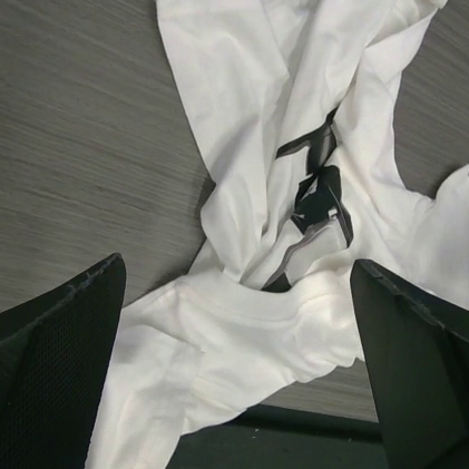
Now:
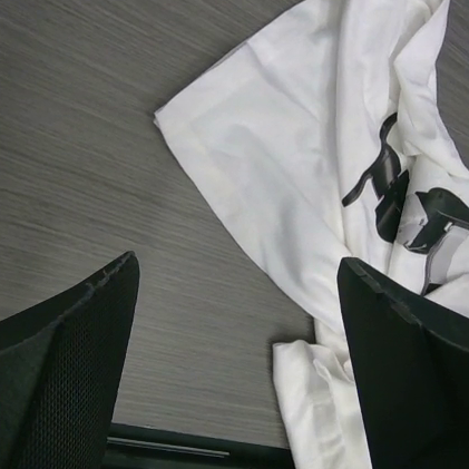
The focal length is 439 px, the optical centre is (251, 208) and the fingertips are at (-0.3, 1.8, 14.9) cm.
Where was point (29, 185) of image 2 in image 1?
[40, 155]
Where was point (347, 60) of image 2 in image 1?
[318, 29]
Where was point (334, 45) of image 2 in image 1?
[309, 20]
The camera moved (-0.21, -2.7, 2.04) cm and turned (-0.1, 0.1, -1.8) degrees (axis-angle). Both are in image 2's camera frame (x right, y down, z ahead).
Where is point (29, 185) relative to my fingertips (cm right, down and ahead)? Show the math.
Same point in image 1: (40, 155)
Lens distortion: small
Without the rotation = (40, 155) rotated by (0.1, -0.1, 1.8) degrees = (41, 148)
Parallax in y = 148 − 185 = -37 px
Pixels from centre = 148 − 208 = -60 px
Depth = (focal length × move down − pixels from centre × move ahead) ÷ parallax = (439 × (-2.7) − (-60) × 2.04) ÷ (-37) = (-1185.3 − (-122.4)) ÷ (-37) = -1062.9 ÷ (-37) = 28.7 cm
Right of the camera ≈ -14.7 cm
Down from the camera ≈ -1.5 cm
Offset = (right, down, depth) − fingertips = (-14.7, -1.5, 28.7) − (-0.3, 1.8, 14.9) = (-14.4, -3.3, 13.8) cm
Between the fingers? no
